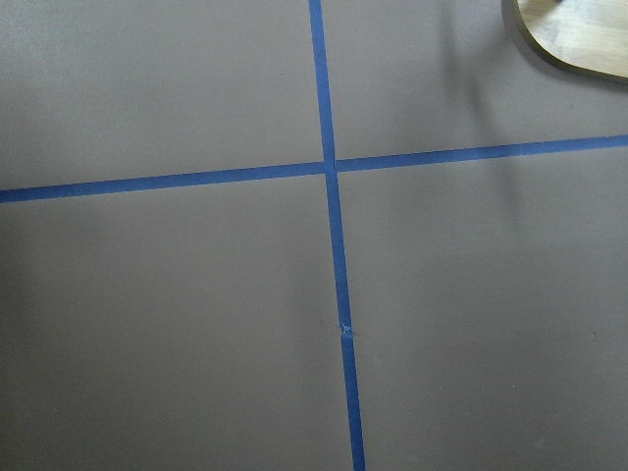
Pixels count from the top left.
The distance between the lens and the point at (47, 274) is 36 cm.
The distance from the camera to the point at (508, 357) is 38 cm.
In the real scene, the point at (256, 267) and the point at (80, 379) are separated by 17 cm, point to point.
